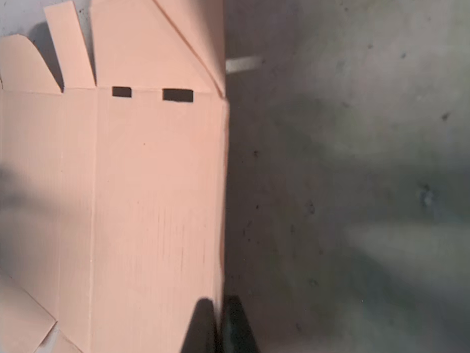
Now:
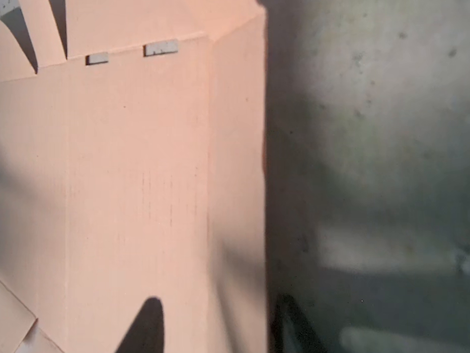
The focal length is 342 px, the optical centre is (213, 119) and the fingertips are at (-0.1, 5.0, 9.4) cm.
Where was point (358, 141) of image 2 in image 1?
[345, 123]
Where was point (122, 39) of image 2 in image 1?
[144, 79]
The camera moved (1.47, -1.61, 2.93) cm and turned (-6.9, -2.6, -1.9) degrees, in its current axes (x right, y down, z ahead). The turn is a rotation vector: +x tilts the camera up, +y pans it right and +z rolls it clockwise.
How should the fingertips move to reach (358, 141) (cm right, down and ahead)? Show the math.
In image 1: (345, 123)
Lens distortion: small
Corrected for the turn = (345, 123) rotated by (6.9, 2.6, 1.9) degrees = (364, 86)
Disparity in y = 86 - 141 = -55 px
Pixels from centre = 86 - 119 = -33 px
Depth = (focal length × move down - pixels from centre × move ahead) / disparity = (342 × (-1.61) - (-33) × 2.93) / (-55) = (-550.62 - (-96.69)) / (-55) = -453.93 / (-55) = 8.3 cm
Right of the camera = (x - centre x) × depth / focal length = (358 - 213) × 8.3 / 342 = 3.5 cm
Down from the camera = (y - centre y) × depth / focal length = (141 - 119) × 8.3 / 342 = 0.5 cm
From the fingertips = (right, down, depth) - fingertips = (3.5, 0.5, 8.3) - (-0.1, 5.0, 9.4) = (3.6, -4.5, -1.1) cm
If I closed now, would that point be between the fingertips? no
